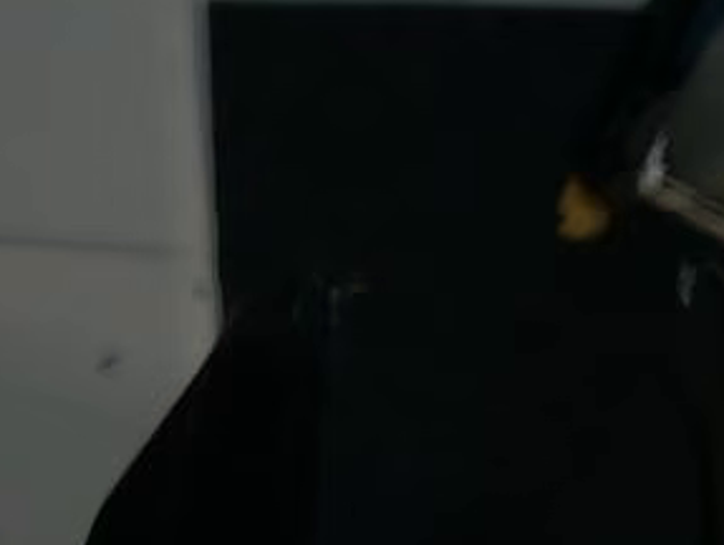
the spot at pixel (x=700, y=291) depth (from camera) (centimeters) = 10.0
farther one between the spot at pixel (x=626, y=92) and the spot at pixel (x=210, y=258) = spot at pixel (x=210, y=258)
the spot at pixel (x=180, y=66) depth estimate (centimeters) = 61.8
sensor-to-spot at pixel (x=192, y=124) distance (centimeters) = 63.2
